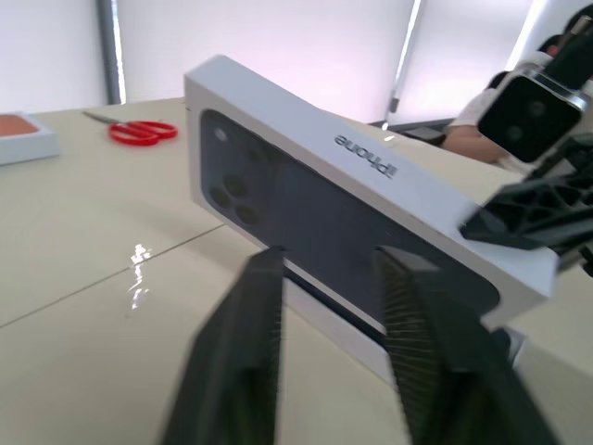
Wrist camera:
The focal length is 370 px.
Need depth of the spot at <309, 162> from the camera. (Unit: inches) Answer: 6.0
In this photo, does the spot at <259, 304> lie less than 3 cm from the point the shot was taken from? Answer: no
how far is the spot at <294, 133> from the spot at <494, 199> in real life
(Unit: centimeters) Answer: 8.4
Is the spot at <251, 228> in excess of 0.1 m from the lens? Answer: yes
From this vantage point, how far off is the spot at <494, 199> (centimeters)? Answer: 14.3
